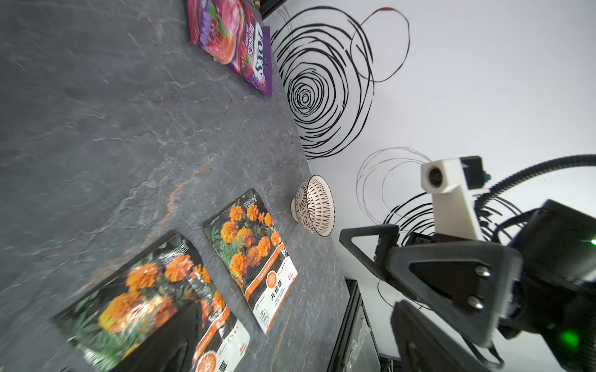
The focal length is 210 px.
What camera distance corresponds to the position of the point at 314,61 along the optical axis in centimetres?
49.9

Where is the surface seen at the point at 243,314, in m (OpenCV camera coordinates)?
(-0.072, 0.162, 0.285)

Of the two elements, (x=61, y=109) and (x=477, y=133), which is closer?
(x=61, y=109)

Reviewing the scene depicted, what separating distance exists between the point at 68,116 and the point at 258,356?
33.1 cm

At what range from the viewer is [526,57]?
34.7 centimetres

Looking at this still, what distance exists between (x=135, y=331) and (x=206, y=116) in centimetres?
23.9

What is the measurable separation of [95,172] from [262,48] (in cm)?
33.3

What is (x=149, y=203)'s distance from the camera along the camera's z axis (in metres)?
0.21

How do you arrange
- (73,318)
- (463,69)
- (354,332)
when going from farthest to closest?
1. (354,332)
2. (463,69)
3. (73,318)

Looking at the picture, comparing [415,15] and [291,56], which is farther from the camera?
[291,56]

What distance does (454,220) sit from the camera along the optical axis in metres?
0.20

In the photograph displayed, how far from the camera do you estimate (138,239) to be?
0.658ft

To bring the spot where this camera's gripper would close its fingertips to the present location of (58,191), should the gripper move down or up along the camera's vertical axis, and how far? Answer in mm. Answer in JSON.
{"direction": "up", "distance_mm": 48}

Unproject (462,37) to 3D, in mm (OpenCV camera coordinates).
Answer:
(300, -254, 374)

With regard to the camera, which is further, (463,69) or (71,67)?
(463,69)

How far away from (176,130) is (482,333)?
33.2 centimetres

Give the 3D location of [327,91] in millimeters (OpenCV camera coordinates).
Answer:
(76, -219, 507)

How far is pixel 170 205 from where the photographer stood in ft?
0.76

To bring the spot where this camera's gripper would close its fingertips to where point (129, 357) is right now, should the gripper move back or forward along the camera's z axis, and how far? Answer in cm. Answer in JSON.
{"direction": "back", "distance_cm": 3.4}

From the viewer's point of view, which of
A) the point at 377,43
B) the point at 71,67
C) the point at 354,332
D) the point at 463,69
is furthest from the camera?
the point at 354,332

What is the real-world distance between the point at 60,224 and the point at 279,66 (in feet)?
1.70

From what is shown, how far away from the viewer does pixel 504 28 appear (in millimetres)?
349

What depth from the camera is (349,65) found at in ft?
1.54

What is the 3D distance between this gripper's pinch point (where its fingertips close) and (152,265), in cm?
17.8

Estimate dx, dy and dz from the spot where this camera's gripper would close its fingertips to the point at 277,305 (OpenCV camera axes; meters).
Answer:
(-0.030, 0.127, 0.241)

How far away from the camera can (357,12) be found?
433mm

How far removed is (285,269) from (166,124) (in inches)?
10.84
